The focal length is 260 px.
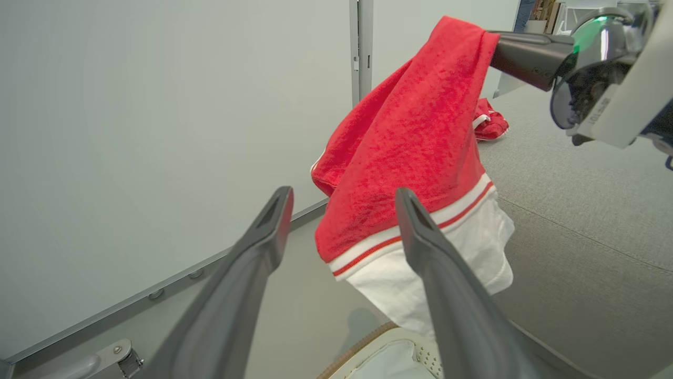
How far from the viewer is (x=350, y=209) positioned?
7.63 inches

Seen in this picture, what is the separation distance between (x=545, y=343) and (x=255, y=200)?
2.215ft

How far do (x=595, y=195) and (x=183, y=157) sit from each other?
0.73 meters

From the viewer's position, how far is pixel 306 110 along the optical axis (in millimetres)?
678

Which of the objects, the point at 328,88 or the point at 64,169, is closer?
the point at 64,169

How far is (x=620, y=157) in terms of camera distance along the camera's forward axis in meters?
0.41

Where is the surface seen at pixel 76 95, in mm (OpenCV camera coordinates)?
(-402, -163, 375)

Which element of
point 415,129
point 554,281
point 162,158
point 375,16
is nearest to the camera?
point 415,129

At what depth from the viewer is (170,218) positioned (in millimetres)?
569

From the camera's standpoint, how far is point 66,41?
34.0 centimetres

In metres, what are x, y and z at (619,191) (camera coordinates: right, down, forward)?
(0.420, -0.015, 0.366)

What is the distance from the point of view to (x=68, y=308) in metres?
0.50

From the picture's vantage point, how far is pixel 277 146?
669mm

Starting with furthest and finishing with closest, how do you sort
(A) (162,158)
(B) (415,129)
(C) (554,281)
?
(A) (162,158), (C) (554,281), (B) (415,129)

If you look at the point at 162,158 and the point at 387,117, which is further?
the point at 162,158

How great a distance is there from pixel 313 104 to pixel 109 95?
1.396 ft

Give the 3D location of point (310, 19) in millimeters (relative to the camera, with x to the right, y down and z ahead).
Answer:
(-61, -408, 573)

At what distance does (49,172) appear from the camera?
392mm

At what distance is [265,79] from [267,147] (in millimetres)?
157

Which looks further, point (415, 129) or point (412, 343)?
point (412, 343)

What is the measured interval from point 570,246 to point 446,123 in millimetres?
328

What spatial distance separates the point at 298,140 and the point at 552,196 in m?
0.56

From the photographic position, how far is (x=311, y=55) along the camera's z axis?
61.8cm
